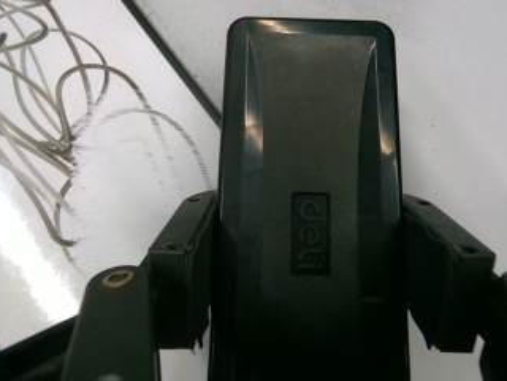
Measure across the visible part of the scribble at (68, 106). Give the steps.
True size ≈ 4.8 cm
Opposite edges: (2, 166), (113, 66)
Size in pixels = √((113 − 2)² + (166 − 66)²) = 149 px
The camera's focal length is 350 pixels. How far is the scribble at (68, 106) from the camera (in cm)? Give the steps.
Distance = focal length × true size / size in pixels = 350 × 4.8 / 149 = 11.3 cm
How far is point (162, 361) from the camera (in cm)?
9.2
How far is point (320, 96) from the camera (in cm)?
8.3
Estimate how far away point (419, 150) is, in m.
0.13
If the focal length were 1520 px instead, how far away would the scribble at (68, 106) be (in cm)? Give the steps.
Distance = focal length × true size / size in pixels = 1520 × 4.8 / 149 = 49.0 cm
